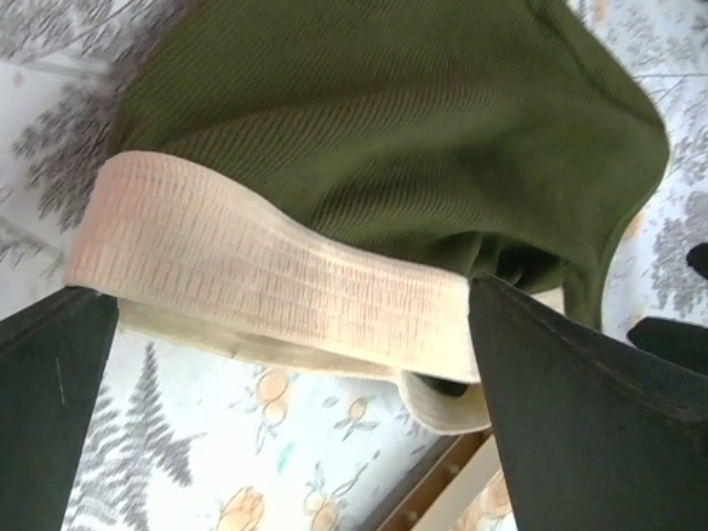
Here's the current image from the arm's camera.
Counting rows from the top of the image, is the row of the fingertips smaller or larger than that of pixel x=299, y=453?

smaller

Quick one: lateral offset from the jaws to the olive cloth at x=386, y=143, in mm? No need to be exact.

31mm to the right

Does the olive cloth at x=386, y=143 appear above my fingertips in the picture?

yes

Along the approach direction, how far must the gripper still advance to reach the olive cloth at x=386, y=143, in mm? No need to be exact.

73mm

